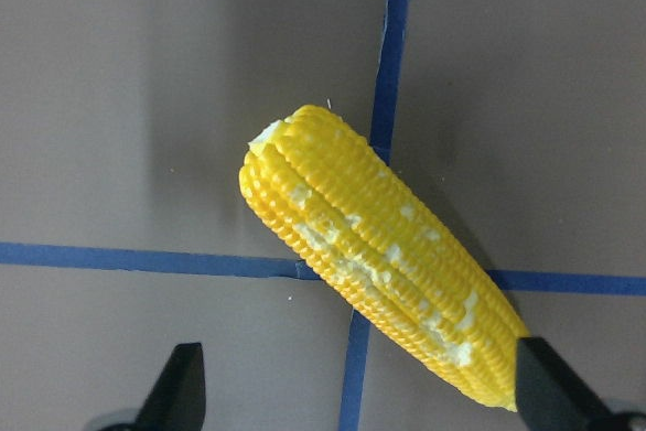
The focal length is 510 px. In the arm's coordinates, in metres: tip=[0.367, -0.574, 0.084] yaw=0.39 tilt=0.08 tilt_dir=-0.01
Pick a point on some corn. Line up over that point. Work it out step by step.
Corn: pixel (314, 182)
Going straight down, the gripper lands at: (341, 300)
Gap right in the picture ≈ -0.010 m
Gap up in the picture ≈ 0.049 m
Picture right, in the arm's axes = (cos(yaw), sin(yaw)) = (cos(0.39), sin(0.39)) = (0.925, 0.380)
Picture up, in the arm's axes = (-sin(yaw), cos(yaw)) = (-0.380, 0.925)
Move = gap right × picture right + gap up × picture up = -0.010 × (0.925, 0.380) + 0.049 × (-0.380, 0.925) = (-0.028, 0.042) m
New position = tip + move = (0.367, -0.574) + (-0.028, 0.042) = (0.339, -0.532) m
Length of the move = √((-0.028)² + 0.042²) = 0.050 m
Lined up before the move (within 0.02 m)? 0.050 ≥ 0.02, so no
